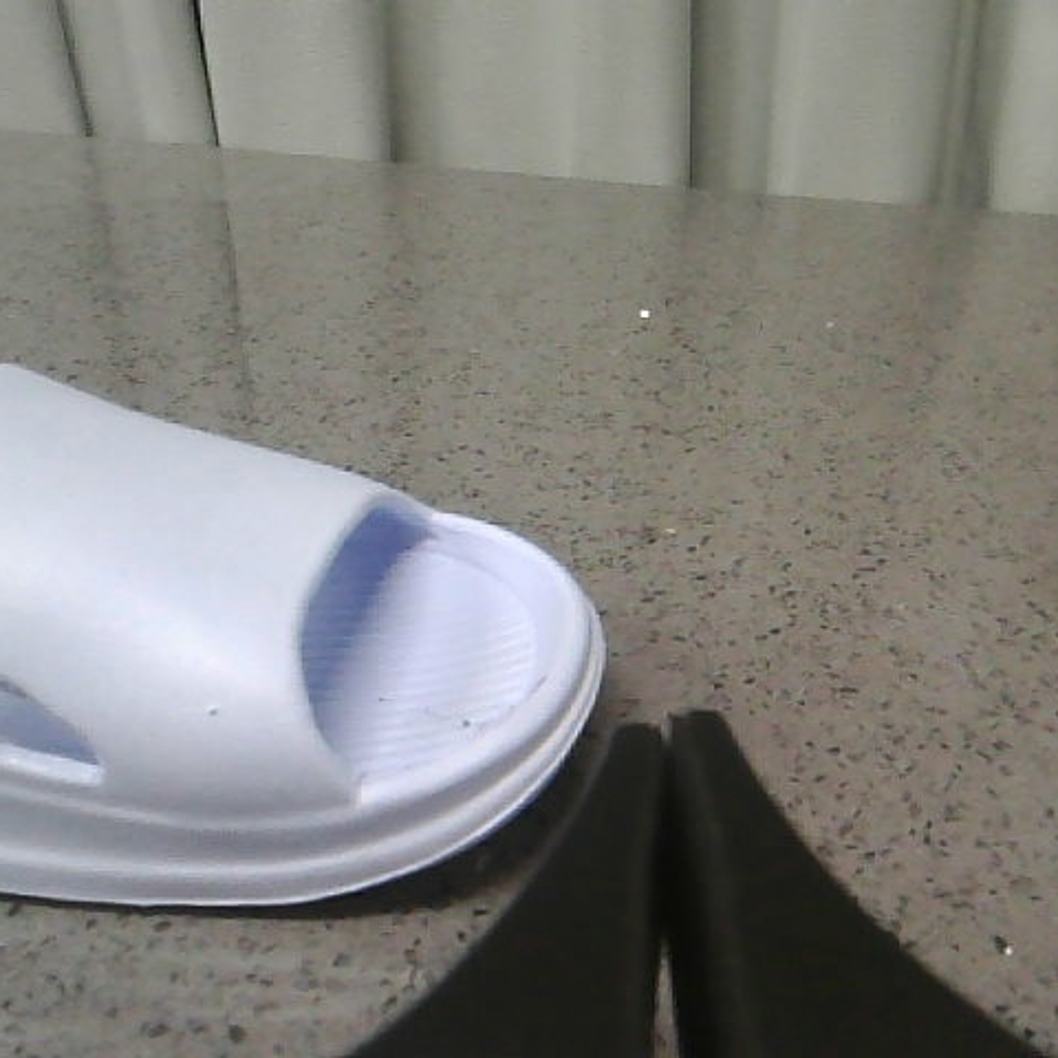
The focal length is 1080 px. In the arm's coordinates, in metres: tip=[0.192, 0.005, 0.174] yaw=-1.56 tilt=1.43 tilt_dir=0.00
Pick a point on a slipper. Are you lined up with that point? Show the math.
Slipper: pixel (223, 664)
Where the gripper would land if it went straight down: below the picture
Error right in the picture ≈ -0.065 m
Error up in the picture ≈ 0.042 m
Picture right, in the arm's axes = (cos(yaw), sin(yaw)) = (cos(-1.56), sin(-1.56)) = (0.011, -1.000)
Picture up, in the arm's axes = (-sin(yaw), cos(yaw)) = (1.000, 0.011)
Move = error right × picture right + error up × picture up = -0.065 × (0.011, -1.000) + 0.042 × (1.000, 0.011) = (0.041, 0.065) m
Target = tip + move = (0.192, 0.005) + (0.041, 0.065) = (0.233, 0.070) m
Length of the move = √(0.041² + 0.065²) = 0.077 m
Lined up (within 0.02 m)? 0.077 ≥ 0.02, so no
